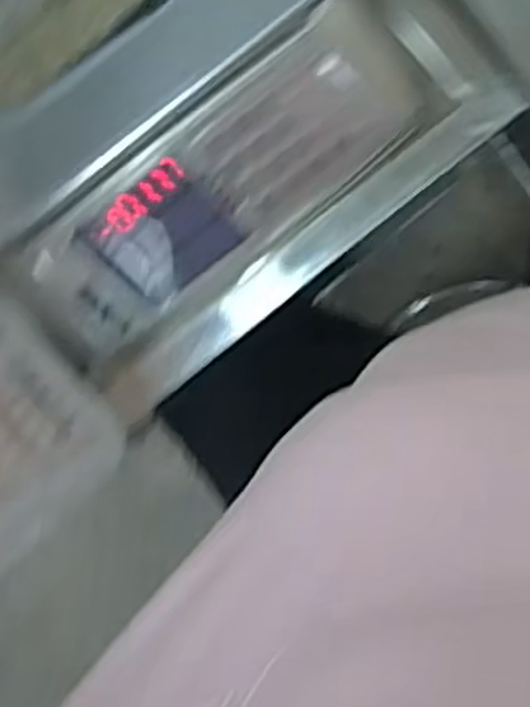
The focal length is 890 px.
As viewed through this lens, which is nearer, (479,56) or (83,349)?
(479,56)

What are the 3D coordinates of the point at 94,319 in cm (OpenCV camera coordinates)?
(-12.0, -2.8, 66.2)

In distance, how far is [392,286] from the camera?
1135 millimetres

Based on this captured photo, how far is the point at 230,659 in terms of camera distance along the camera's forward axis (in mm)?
264

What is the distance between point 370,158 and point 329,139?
0.112 feet

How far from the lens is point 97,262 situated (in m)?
0.64

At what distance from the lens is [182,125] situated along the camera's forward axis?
1.956ft

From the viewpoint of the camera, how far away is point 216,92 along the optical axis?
58.4 cm

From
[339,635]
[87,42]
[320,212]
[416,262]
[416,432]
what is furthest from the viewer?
[416,262]

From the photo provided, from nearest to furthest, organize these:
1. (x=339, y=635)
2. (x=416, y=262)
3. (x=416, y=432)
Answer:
(x=339, y=635) → (x=416, y=432) → (x=416, y=262)

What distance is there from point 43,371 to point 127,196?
0.462 ft

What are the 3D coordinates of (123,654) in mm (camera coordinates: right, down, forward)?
(-41, 88, 298)

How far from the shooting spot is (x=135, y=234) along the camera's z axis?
0.63 metres

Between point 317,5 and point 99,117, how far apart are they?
0.16 metres

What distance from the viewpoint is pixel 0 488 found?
1.718 ft

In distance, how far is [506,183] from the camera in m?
1.08

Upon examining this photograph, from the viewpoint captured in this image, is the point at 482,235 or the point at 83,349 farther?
the point at 482,235

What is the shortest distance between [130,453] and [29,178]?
0.675ft

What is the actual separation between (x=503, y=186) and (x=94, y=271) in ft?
2.07

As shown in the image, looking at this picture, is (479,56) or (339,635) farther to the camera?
(479,56)

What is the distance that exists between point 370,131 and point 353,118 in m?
0.02

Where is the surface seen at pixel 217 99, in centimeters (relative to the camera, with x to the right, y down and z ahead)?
(-3.2, -17.1, 58.6)

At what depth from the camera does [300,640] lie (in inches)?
10.07
